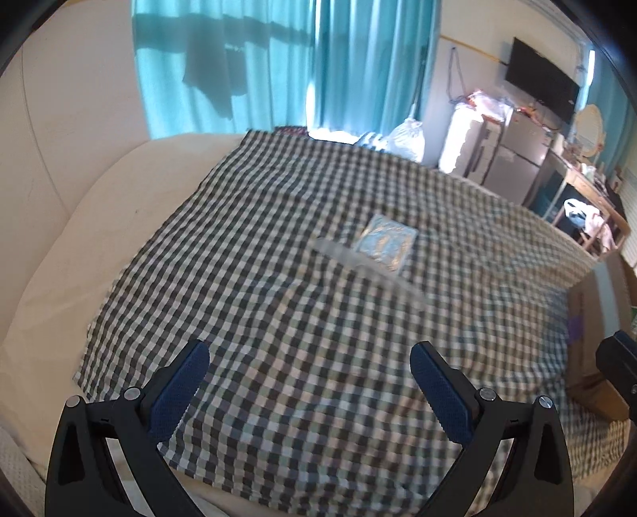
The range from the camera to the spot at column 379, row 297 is twenty-eight centimetres.
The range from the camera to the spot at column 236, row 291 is twenty-eight centimetres.
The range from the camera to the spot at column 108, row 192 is thirty-nine centimetres.
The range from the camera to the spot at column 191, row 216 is thirty-five centimetres.
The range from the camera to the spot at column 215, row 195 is thirty-eight centimetres.
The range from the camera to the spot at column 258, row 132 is forty-six centimetres.
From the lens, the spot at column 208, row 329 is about twenty-five centimetres away.
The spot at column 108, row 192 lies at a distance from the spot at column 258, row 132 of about thirty-seven centimetres.
